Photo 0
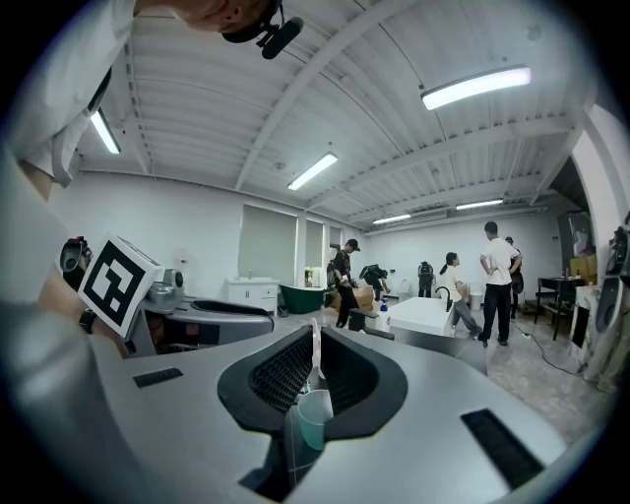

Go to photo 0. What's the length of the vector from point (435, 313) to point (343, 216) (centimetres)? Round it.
It's about 404 cm.

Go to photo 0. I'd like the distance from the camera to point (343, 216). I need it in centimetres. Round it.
Around 490 cm.

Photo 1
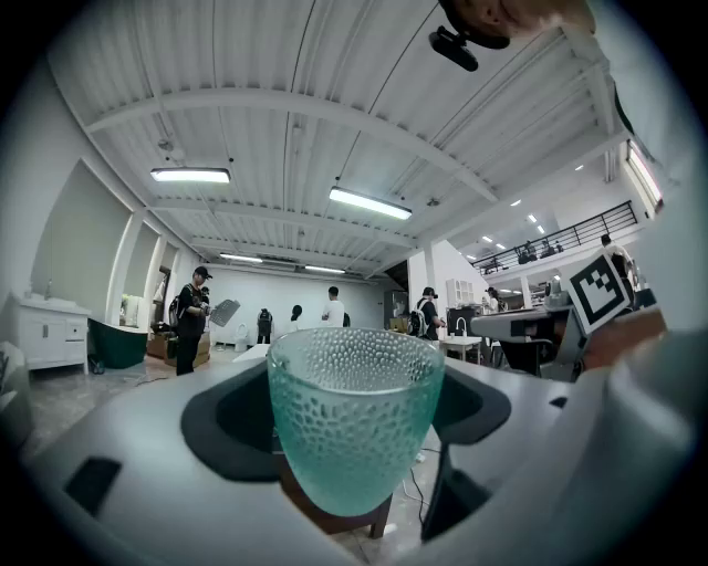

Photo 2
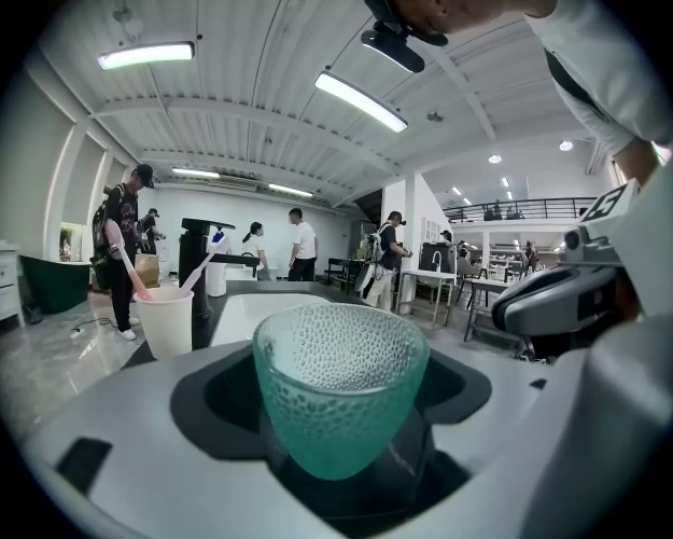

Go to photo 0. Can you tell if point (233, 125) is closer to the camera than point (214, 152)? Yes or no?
yes

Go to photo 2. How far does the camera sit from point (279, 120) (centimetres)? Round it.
I'd say 179 cm.

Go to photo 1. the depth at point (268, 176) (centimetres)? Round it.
198 cm.

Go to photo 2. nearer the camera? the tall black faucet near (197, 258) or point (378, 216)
The tall black faucet near (197, 258), I think.

